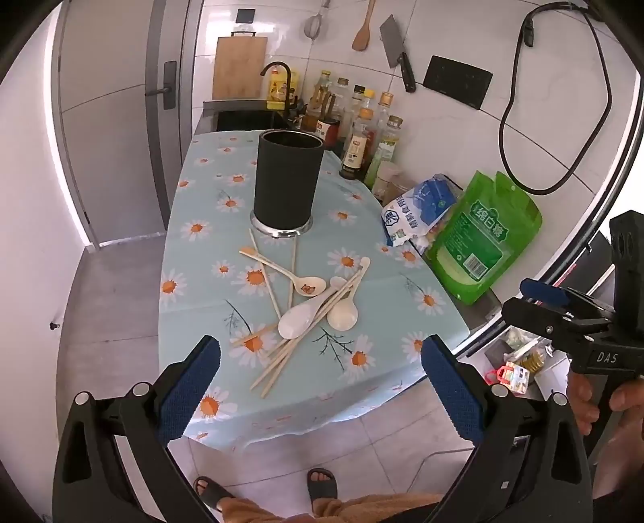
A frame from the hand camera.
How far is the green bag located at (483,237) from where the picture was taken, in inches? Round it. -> 14in
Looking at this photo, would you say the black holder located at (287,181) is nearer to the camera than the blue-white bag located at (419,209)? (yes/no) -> yes
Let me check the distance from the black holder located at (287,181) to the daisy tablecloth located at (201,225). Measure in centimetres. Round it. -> 18cm
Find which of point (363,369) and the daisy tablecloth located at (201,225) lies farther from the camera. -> the daisy tablecloth located at (201,225)
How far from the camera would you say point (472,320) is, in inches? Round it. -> 15in
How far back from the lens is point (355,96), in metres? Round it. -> 0.60m
